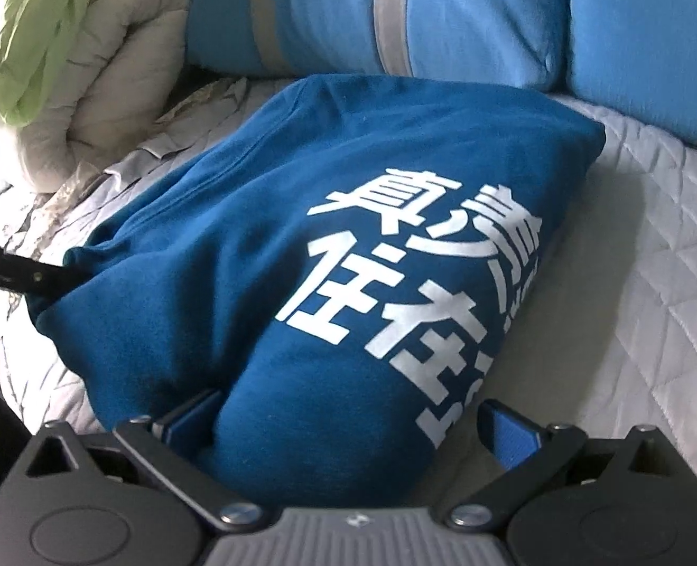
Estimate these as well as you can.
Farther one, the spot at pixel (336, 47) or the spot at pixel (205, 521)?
the spot at pixel (336, 47)
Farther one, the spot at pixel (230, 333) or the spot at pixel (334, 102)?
the spot at pixel (334, 102)
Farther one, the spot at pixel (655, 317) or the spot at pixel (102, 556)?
the spot at pixel (655, 317)
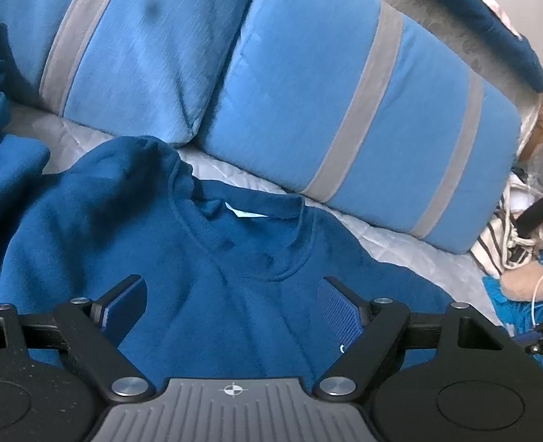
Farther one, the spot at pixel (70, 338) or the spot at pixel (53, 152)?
the spot at pixel (53, 152)
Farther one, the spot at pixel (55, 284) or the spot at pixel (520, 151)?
the spot at pixel (520, 151)
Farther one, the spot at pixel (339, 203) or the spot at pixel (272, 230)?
the spot at pixel (339, 203)
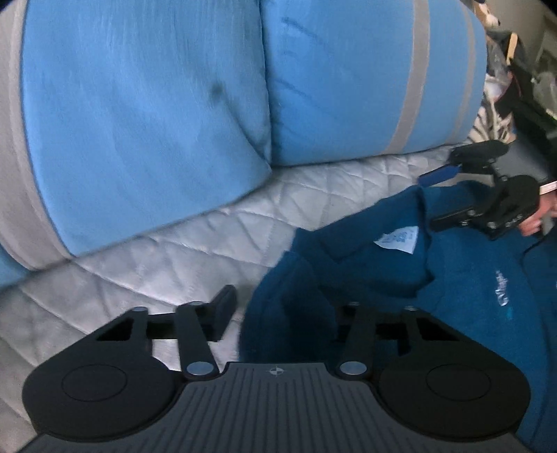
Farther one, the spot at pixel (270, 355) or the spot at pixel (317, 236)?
the spot at pixel (317, 236)
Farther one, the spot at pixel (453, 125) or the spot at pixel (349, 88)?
the spot at pixel (453, 125)
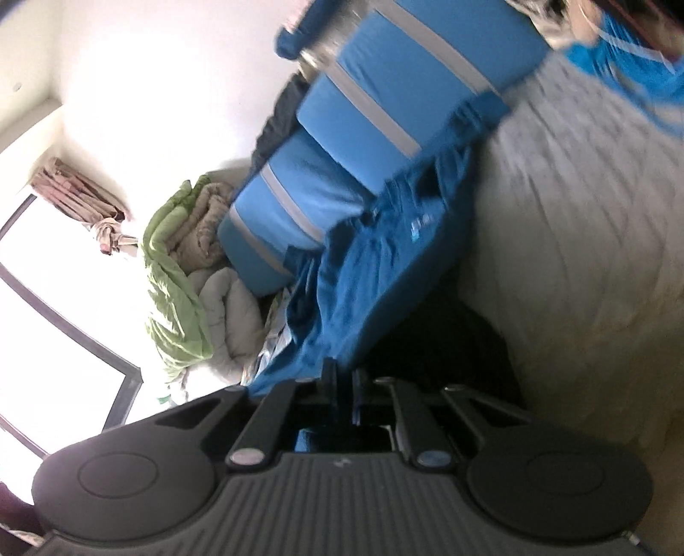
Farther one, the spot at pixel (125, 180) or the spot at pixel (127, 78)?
the spot at pixel (125, 180)
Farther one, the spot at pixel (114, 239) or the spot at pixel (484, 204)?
the spot at pixel (114, 239)
